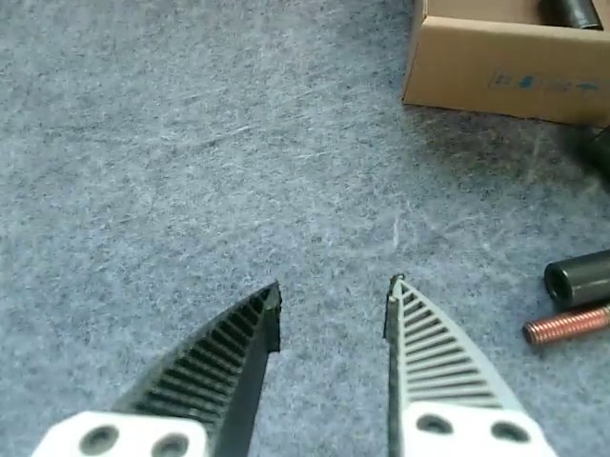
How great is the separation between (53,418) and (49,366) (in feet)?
0.069

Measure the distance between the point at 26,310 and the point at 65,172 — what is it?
66mm

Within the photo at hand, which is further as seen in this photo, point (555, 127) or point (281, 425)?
point (555, 127)

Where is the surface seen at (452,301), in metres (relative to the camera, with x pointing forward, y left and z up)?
(0.173, -0.059, -0.030)

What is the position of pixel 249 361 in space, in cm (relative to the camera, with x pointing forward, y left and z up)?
(10.0, 1.3, -3.1)

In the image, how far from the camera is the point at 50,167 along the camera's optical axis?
20.9 centimetres

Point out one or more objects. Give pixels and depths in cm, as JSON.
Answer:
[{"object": "grey carpet", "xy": [190, 144], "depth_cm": 20.6}]

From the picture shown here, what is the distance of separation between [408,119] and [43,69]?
0.191m

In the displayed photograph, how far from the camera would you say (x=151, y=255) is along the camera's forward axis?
0.625 ft

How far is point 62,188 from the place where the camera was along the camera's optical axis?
205mm

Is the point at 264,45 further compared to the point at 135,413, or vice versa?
the point at 264,45

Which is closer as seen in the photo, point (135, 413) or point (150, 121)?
point (135, 413)

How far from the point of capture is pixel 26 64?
0.754 feet

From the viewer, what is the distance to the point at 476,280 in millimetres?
175

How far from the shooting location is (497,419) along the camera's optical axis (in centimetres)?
7.6

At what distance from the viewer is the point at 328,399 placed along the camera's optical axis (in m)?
0.166

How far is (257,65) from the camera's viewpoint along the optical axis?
21.6 centimetres
